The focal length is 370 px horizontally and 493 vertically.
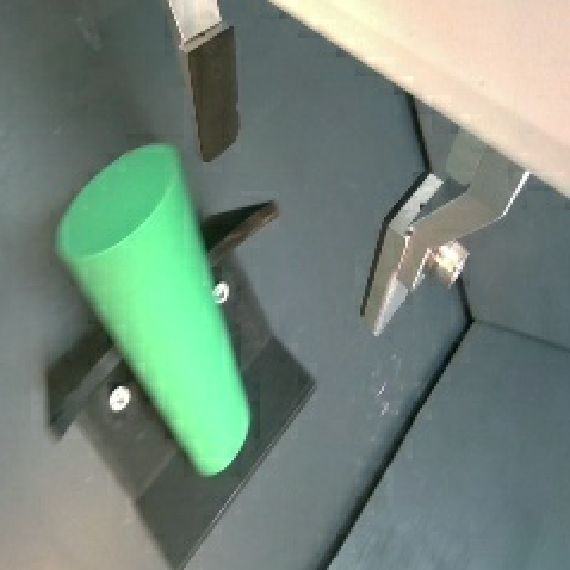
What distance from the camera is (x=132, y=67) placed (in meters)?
0.21

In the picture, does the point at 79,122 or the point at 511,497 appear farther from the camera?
the point at 511,497

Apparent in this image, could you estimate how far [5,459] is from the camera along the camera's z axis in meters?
0.18

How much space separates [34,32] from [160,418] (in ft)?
0.56

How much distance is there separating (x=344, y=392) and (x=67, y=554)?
21.1 cm

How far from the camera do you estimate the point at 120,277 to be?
0.11 metres

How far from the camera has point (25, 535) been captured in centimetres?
19.0

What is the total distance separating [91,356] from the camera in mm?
164

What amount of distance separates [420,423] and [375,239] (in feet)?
0.45

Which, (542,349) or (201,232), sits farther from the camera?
(542,349)

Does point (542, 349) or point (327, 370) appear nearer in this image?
point (327, 370)

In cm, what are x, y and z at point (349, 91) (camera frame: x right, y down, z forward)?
(5.3, -11.9, 30.6)

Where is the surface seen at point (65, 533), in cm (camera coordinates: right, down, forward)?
(-12.2, 10.4, 20.1)

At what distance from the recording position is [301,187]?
28.3 cm

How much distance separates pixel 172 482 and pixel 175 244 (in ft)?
0.47

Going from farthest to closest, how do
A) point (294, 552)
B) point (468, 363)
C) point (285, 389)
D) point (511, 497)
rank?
point (468, 363)
point (511, 497)
point (294, 552)
point (285, 389)

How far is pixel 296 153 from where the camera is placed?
0.28m

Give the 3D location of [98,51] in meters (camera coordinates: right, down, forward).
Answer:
(-0.104, -0.098, 0.202)

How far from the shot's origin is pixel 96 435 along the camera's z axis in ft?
0.66

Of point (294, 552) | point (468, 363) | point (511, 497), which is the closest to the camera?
point (294, 552)

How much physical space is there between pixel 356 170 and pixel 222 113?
0.650ft

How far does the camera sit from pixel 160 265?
4.61 inches

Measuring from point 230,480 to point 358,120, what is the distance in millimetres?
232
